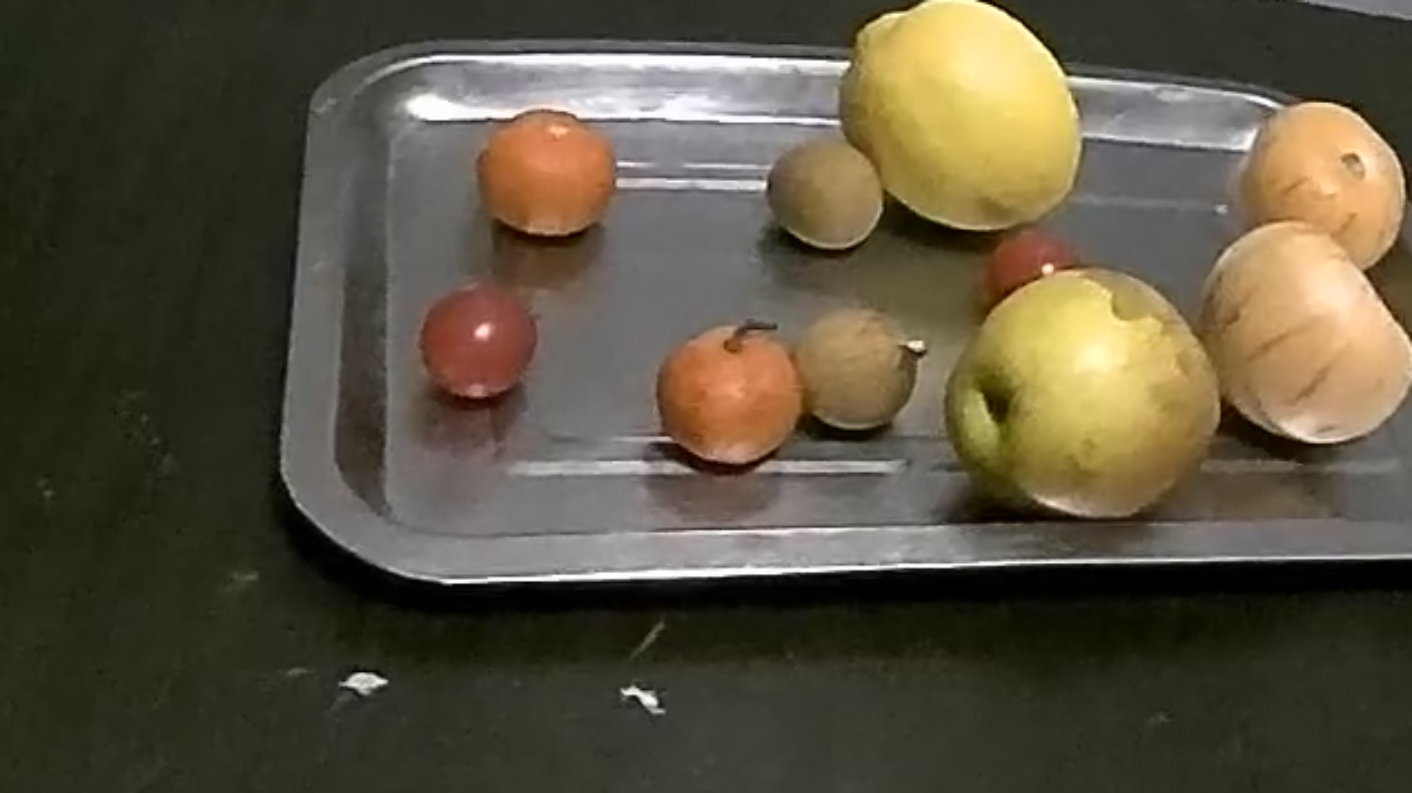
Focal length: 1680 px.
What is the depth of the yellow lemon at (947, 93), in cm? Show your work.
Physical span ≈ 6.1 cm
Edge pixels: (892, 11), (1033, 222)
Span in pixels = √((1033 - 892)² + (222 - 11)²) = 254 px
Distance = focal length · physical span / span in pixels = 1680 · 6.1 / 254 = 40.3 cm
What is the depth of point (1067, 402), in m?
0.297
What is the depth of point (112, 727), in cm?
28.9
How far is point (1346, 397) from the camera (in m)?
0.330
